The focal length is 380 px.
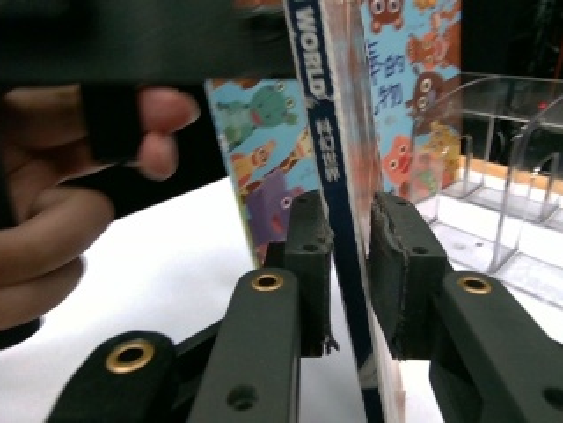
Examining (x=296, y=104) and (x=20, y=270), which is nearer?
(x=20, y=270)

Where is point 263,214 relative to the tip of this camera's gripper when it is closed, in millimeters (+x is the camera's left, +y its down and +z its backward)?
(34, -4, -200)

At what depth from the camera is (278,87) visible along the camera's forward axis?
28.6cm

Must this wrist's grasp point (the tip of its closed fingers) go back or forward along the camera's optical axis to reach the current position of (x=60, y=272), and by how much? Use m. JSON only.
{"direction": "forward", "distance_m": 0.041}

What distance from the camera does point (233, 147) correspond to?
0.28 meters

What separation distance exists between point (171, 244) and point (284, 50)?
0.31m

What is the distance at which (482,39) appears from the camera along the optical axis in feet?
4.37

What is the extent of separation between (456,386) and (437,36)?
0.37m

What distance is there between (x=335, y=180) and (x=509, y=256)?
0.936 ft

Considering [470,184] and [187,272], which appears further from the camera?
[470,184]

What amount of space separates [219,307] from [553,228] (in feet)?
1.01

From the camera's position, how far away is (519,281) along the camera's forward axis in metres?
0.28

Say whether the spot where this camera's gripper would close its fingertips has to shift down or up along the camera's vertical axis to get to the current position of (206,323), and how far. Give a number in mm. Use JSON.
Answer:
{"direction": "down", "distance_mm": 79}

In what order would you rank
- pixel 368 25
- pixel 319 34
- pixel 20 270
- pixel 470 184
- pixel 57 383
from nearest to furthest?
pixel 319 34 < pixel 20 270 < pixel 57 383 < pixel 368 25 < pixel 470 184

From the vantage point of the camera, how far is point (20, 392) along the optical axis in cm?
26.8

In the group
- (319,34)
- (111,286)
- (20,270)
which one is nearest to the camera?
(319,34)

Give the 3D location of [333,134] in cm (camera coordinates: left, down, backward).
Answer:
(-1.1, -1.5, -7.7)

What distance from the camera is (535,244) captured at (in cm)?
31.7

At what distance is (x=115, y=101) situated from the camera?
0.493 feet

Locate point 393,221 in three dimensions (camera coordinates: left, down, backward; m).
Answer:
(-0.026, 0.002, -0.087)

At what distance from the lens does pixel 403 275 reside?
7.4cm

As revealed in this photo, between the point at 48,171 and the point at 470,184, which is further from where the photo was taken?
the point at 470,184

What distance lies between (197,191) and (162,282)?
0.18 m

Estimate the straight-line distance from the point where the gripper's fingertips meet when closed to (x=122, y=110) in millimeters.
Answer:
100

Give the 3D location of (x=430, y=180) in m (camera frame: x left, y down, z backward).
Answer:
(-0.157, -0.033, -0.391)

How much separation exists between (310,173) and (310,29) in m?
0.25

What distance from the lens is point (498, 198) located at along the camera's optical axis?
0.39 m
